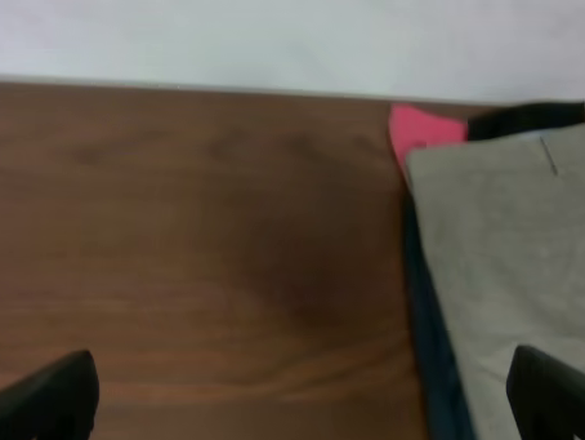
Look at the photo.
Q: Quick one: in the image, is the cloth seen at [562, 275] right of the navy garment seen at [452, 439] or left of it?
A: right
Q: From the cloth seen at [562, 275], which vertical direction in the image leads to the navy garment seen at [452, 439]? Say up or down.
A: down
